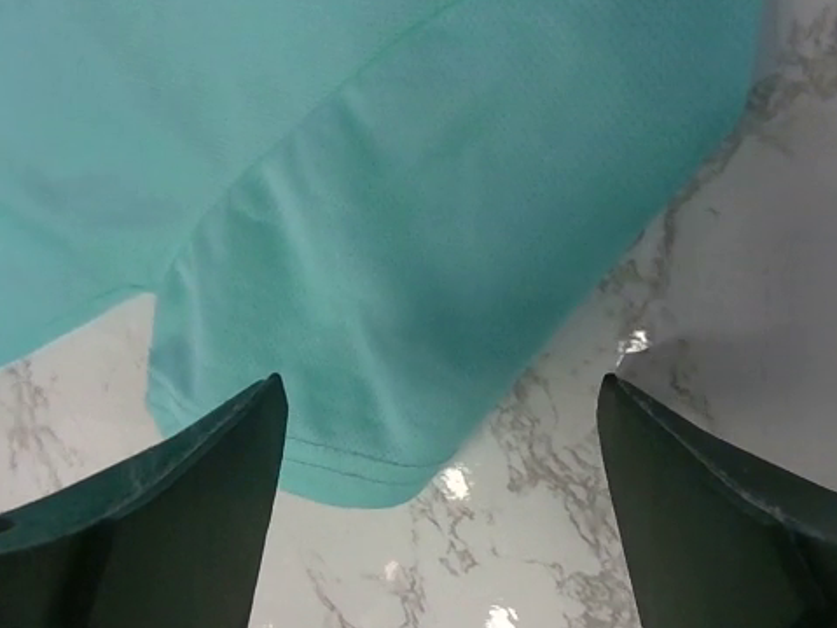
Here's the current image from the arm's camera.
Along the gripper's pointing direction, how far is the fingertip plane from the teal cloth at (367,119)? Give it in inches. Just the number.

2.3

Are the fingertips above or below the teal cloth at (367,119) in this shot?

below

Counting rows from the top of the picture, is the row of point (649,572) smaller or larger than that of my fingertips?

larger

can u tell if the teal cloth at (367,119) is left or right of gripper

left

